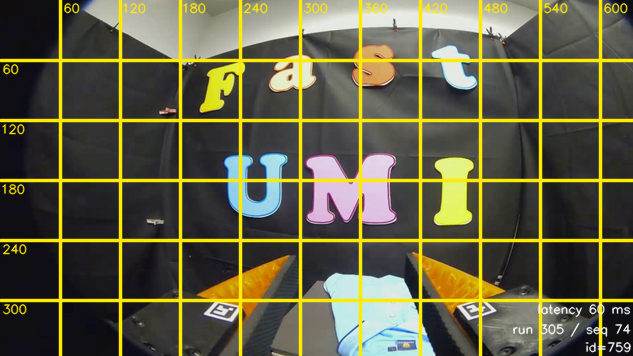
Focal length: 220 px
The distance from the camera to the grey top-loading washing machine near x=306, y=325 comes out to 33.6cm.
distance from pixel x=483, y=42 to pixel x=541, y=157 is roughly 76.8cm
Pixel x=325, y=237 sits 89.8cm from the camera.
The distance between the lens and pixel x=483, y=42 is 72.3cm.
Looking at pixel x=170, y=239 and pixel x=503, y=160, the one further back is pixel x=170, y=239.
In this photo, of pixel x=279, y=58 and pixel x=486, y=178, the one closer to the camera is pixel x=486, y=178.
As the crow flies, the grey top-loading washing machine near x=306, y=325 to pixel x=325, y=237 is 56.6cm.
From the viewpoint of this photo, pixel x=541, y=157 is 56.9cm away.
